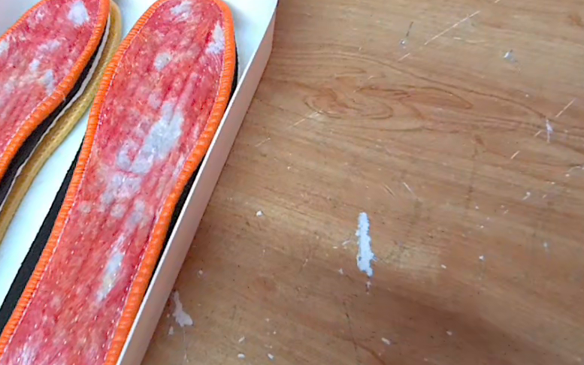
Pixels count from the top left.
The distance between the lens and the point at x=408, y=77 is 29.1 cm.
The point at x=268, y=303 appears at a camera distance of 24.0 cm.
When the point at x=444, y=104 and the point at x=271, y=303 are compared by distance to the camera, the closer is the point at x=271, y=303.
